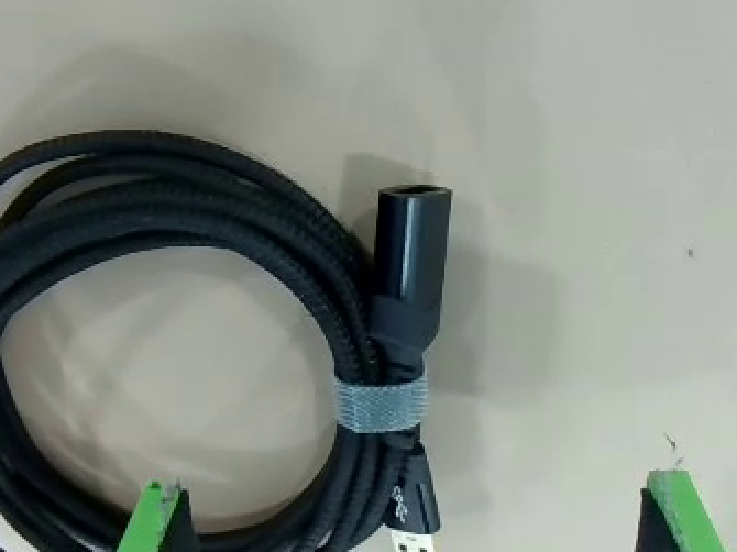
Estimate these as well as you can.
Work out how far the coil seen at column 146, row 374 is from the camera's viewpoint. Roughly 18.9 cm.
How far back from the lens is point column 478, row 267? I'd estimate 17.4 cm.
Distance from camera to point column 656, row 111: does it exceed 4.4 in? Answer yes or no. yes
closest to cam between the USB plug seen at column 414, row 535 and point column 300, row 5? Point column 300, row 5, it seems.
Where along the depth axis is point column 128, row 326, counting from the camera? I'd say 18.4 cm.
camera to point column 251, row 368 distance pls Roughly 18.6 cm from the viewpoint.
